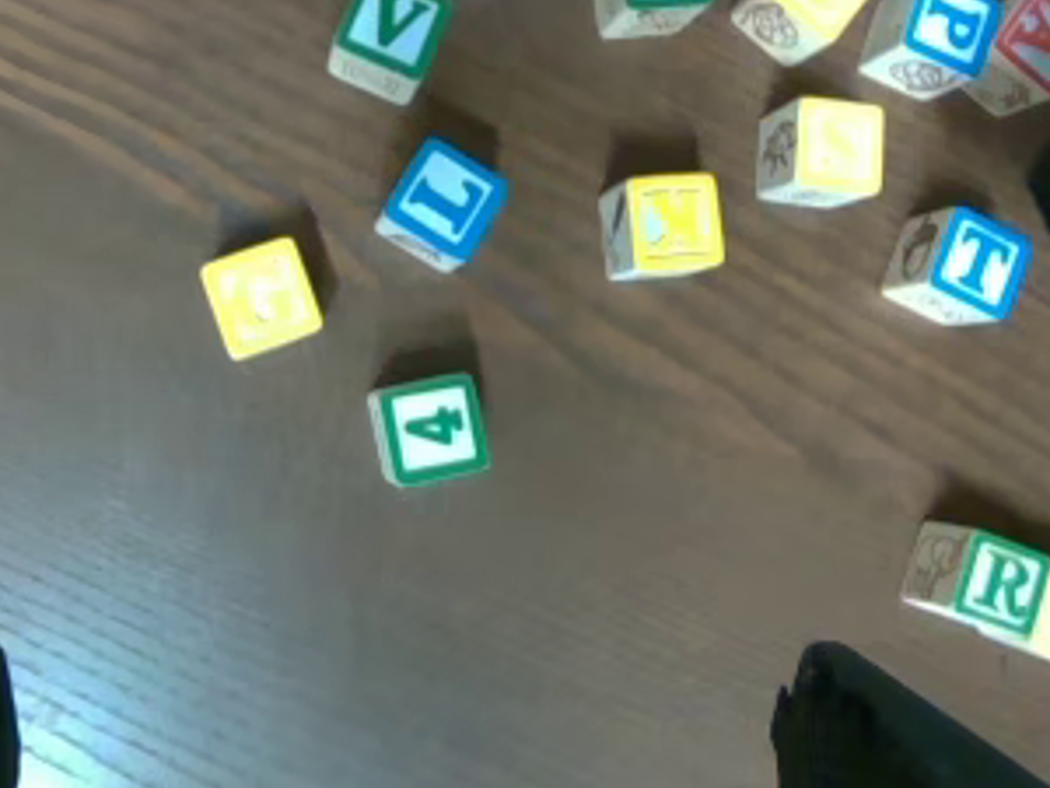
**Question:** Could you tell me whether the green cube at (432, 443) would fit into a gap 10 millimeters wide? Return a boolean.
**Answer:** False

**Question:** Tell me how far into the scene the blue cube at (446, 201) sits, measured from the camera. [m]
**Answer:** Around 0.358 meters

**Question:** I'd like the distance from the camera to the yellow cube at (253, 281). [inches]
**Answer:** Around 13.7 inches

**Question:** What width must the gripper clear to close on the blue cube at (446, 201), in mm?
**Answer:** Around 31 millimeters

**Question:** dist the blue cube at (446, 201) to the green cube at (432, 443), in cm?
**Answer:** Around 7.5 centimeters

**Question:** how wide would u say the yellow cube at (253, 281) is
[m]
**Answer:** Around 0.031 meters

